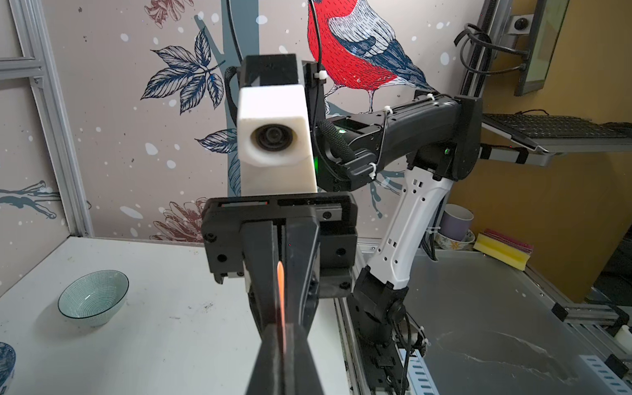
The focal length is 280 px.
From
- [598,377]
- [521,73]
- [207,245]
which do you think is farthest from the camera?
[598,377]

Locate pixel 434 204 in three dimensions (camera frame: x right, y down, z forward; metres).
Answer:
(0.191, 0.009, 0.478)

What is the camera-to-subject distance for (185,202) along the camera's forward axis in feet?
2.529

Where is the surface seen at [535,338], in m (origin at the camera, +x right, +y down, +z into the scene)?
(0.462, 0.278, 0.657)

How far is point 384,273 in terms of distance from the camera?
0.514 metres

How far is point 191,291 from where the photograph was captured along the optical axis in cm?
61.9

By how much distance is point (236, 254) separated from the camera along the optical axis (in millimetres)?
182

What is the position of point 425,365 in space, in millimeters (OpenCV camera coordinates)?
(201, 292, 560)

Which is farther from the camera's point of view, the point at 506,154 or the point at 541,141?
the point at 506,154

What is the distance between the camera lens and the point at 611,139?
0.670 meters

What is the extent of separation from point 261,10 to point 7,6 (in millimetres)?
534

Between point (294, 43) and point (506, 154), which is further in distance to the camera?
point (506, 154)

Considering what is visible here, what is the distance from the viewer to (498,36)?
64.7 centimetres

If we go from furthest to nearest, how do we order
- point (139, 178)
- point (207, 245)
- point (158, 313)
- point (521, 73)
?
point (139, 178)
point (158, 313)
point (521, 73)
point (207, 245)

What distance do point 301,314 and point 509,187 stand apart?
986 millimetres

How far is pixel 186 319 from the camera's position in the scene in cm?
55.8

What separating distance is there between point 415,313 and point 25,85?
1.023m

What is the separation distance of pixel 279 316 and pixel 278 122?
0.080m

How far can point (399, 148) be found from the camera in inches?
13.69

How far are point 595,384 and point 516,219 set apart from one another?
0.479m

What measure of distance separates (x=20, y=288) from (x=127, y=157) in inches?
13.66

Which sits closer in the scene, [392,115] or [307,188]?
[307,188]

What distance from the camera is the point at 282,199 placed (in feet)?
0.597
